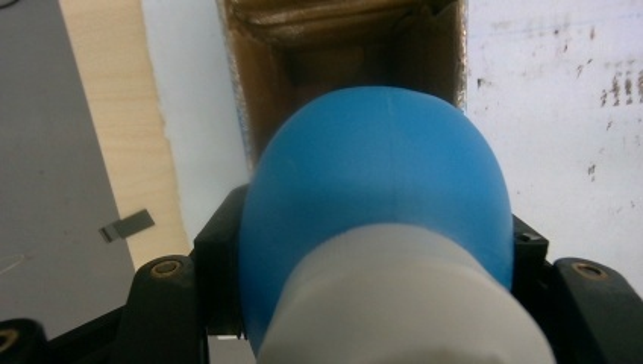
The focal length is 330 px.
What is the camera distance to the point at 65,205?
104.0 centimetres

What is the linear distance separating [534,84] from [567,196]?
0.12 meters

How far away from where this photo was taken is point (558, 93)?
0.30 m

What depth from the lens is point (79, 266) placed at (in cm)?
109.2

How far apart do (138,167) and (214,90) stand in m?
0.12

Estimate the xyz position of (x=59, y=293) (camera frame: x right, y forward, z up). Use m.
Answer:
(-0.898, 1.118, -0.381)

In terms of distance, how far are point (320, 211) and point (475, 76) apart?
292mm

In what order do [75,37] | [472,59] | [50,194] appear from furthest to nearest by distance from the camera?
[50,194] > [75,37] > [472,59]

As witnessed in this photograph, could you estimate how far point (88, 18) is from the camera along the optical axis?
1.037 feet

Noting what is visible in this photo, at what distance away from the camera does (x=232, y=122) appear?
1.061ft

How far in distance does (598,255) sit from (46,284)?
4.836 ft

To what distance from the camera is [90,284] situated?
1.11 metres

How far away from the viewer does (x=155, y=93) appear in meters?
0.33

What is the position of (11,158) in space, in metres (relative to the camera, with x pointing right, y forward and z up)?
(-0.959, 1.009, 0.074)

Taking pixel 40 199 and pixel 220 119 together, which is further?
pixel 40 199

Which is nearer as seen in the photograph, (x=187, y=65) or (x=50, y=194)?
(x=187, y=65)

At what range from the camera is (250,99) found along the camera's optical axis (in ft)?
0.53

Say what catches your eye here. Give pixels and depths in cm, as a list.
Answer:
- bottle (378, 197): 6.7 cm
- box (334, 69): 30.1 cm
